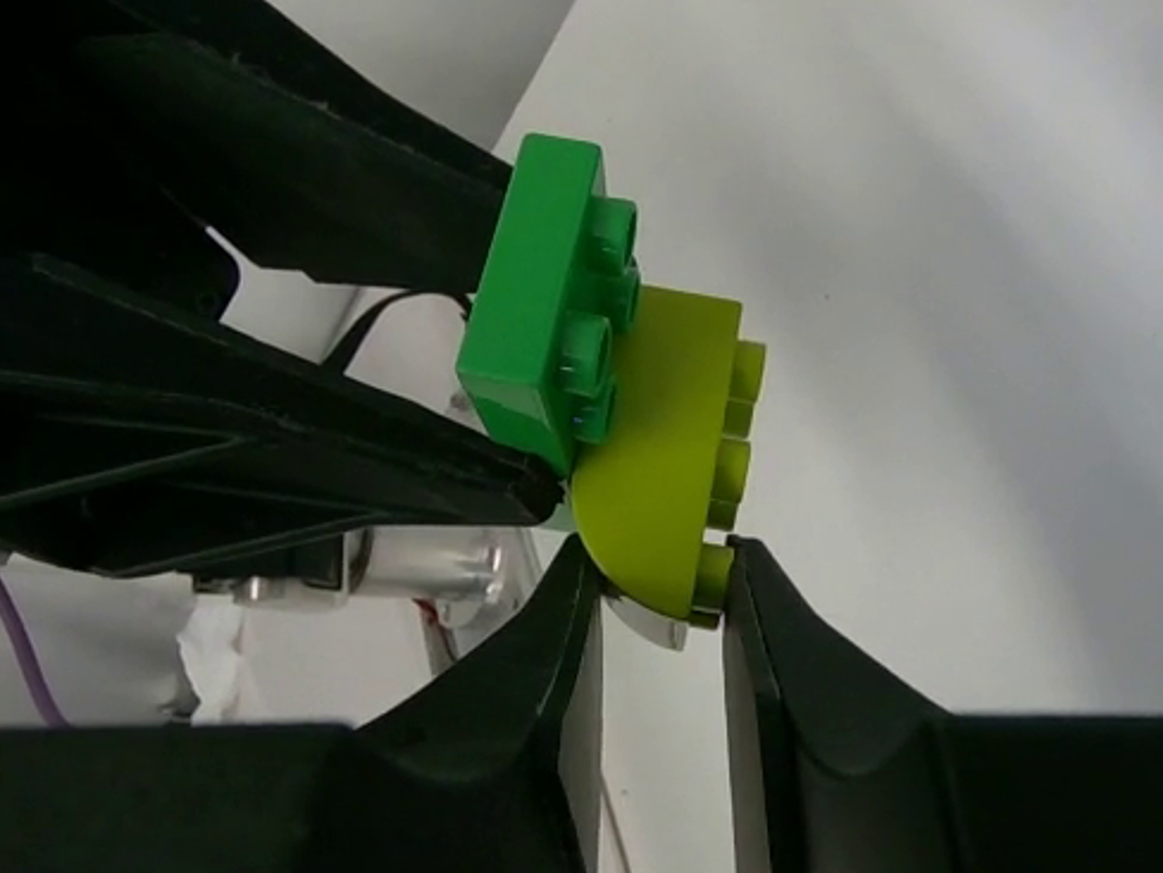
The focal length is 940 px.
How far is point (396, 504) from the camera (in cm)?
13.4
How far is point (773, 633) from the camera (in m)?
0.10
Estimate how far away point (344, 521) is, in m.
0.14
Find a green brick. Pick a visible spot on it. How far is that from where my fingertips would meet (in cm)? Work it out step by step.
Where the fingertips would meet: pixel (667, 556), depth ≈ 14.9 cm
Green brick: pixel (558, 289), depth ≈ 10.4 cm
Forward = object depth − fingertip depth = 10.4 − 14.9 = -4.5 cm
Right of the fingertips ≈ -1.1 cm
Down from the fingertips ≈ -3.6 cm
Straight-line distance = √(forward² + right² + down²) = √((-4.5)² + (-1.1)² + (-3.6)²) = 5.9 cm
